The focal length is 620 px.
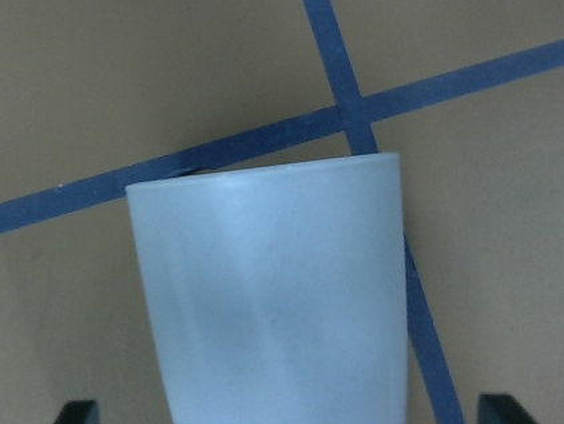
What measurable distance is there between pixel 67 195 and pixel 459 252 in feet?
0.46

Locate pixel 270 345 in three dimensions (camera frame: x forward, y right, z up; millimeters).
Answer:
(152, -3, -32)

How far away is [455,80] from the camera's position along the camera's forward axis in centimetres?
23.1

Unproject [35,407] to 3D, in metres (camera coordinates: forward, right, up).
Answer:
(0.206, -0.083, -0.066)

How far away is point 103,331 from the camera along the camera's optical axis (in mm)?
210

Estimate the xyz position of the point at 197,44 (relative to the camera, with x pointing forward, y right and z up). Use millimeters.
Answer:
(216, -30, 60)

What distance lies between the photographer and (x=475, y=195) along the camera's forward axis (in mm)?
232

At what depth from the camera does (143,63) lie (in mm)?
213

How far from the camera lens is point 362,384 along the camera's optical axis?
0.16 m

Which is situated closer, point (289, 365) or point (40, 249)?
point (289, 365)

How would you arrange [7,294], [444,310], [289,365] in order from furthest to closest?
1. [444,310]
2. [7,294]
3. [289,365]

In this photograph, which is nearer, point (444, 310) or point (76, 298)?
point (76, 298)

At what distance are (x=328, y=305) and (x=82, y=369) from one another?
101 mm

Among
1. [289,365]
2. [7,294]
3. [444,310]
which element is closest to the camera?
[289,365]

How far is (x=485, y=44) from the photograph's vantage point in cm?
23.4

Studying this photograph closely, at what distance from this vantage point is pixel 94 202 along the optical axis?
210mm

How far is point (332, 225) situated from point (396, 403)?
5.6 centimetres

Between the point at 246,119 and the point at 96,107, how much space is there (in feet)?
0.17

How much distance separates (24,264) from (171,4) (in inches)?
4.09

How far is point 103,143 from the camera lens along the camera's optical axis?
0.21 meters

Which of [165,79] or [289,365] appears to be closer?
[289,365]

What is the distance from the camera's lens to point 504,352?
0.23 metres
